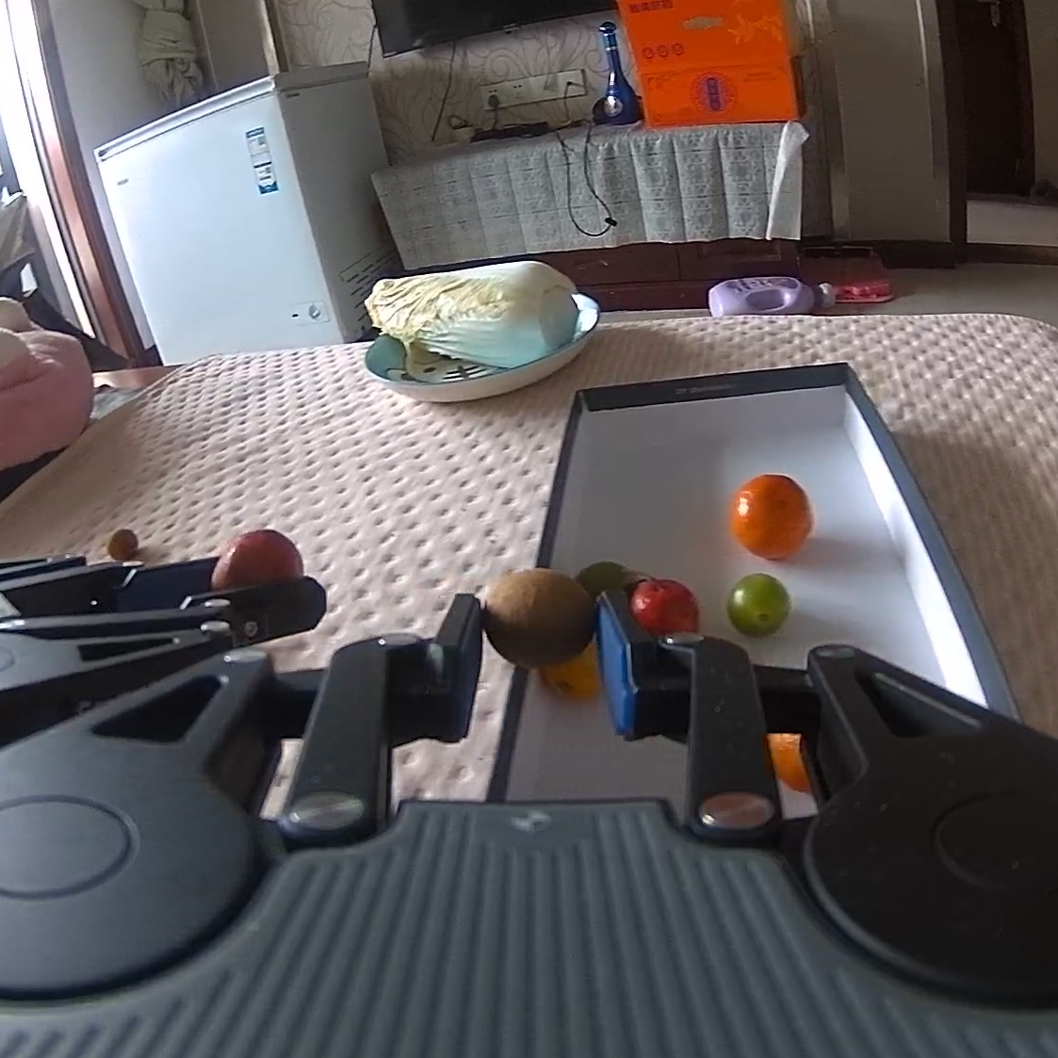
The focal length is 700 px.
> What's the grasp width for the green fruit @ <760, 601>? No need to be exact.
3 cm.
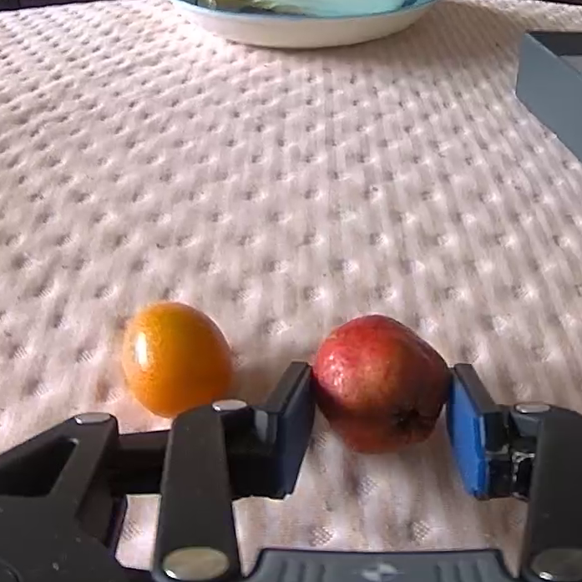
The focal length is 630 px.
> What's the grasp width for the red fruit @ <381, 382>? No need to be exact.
3 cm.
